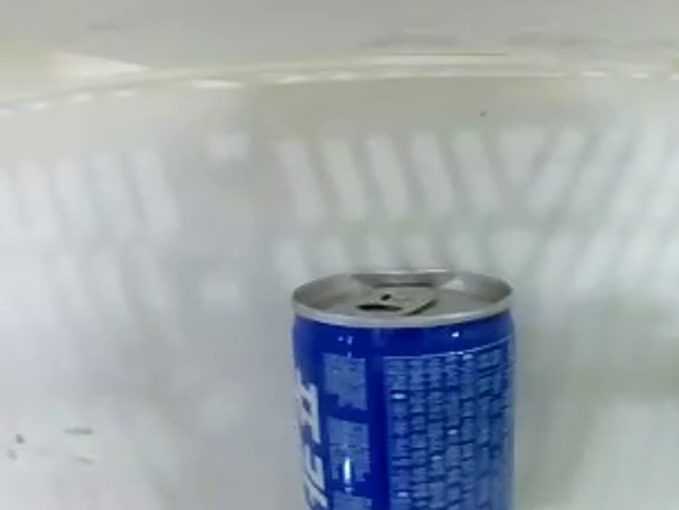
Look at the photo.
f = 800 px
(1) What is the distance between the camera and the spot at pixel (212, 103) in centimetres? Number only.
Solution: 20.5
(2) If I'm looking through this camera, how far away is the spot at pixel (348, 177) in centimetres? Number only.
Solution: 20.7
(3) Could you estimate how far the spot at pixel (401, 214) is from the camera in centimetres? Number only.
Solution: 20.8
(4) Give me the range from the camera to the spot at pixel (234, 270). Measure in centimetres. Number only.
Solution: 21.3
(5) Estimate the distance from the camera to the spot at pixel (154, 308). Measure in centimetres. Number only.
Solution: 21.6
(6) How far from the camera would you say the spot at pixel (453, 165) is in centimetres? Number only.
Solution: 20.5
